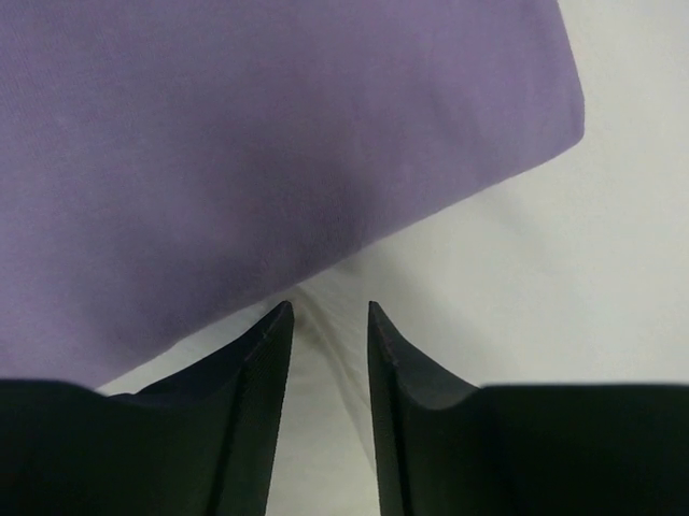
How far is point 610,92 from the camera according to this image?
176 mm

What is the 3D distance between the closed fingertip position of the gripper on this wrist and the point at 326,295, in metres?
0.012

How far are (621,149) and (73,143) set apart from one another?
0.208m

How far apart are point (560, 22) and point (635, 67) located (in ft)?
0.235

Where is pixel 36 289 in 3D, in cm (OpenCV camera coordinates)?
(-7.9, 0.7, 10.7)

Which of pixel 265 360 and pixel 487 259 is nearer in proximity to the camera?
pixel 265 360

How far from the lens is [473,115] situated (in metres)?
0.130

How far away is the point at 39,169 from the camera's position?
0.319 feet

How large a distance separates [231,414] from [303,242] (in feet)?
0.216

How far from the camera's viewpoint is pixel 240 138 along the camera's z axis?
10.8cm

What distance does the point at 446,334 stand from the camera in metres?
0.186

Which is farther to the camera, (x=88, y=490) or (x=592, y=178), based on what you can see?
(x=592, y=178)

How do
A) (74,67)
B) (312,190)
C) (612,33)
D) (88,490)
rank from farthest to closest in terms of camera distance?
(612,33) > (312,190) > (74,67) > (88,490)

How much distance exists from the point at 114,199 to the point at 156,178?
0.037ft

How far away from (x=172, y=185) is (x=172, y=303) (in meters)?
0.034

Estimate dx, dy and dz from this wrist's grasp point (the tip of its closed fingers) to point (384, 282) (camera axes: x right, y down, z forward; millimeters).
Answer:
(22, -9, 18)

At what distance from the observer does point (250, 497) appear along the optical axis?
82 millimetres

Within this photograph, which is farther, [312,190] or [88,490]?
[312,190]

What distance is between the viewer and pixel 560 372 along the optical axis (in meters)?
0.218

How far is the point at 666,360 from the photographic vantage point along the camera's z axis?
24.7 centimetres

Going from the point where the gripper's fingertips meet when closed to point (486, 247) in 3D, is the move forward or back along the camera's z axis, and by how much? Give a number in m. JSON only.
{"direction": "forward", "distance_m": 0.029}

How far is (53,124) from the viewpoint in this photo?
0.311 feet

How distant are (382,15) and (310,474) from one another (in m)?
0.176

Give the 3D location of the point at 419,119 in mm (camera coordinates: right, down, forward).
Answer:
(22, -42, 124)

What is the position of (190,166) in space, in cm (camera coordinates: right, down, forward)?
(-3.9, -2.4, 10.7)

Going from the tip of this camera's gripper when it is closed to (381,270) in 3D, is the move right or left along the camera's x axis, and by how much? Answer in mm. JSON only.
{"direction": "right", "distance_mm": 20}

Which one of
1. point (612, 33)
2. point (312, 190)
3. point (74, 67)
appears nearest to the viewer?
point (74, 67)
